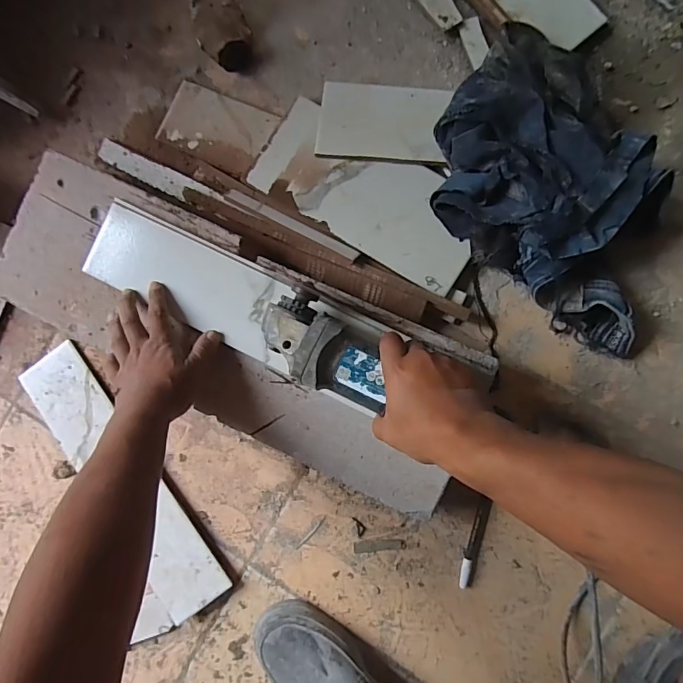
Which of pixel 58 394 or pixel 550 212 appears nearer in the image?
pixel 550 212

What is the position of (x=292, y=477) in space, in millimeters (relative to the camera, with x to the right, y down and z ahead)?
(-64, 178, 591)

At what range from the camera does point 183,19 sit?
0.616 m

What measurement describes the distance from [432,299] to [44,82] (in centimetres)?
61.3

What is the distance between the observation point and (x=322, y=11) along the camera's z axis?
598 millimetres

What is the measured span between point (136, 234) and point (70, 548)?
1.177 feet

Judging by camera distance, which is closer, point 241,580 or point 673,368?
point 673,368

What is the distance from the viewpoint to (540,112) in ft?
1.572

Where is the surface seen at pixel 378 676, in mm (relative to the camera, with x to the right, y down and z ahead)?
(46, 414, 557)

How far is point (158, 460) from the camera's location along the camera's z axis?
0.400m

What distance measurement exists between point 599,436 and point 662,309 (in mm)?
168

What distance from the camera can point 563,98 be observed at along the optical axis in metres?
0.511

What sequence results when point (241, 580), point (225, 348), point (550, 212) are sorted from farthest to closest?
1. point (241, 580)
2. point (225, 348)
3. point (550, 212)

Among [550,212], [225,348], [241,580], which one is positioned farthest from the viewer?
[241,580]

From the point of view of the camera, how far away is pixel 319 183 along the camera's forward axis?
1.875 ft

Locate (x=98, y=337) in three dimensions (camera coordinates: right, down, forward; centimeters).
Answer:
(-29.5, -0.5, 54.9)

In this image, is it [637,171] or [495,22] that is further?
[495,22]

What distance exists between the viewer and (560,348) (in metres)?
0.554

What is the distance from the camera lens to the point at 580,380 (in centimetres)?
54.9

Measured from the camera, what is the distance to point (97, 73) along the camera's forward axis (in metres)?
0.620

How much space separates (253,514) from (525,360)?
402 millimetres

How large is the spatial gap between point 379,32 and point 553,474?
57.4cm

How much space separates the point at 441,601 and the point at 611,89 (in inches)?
26.29
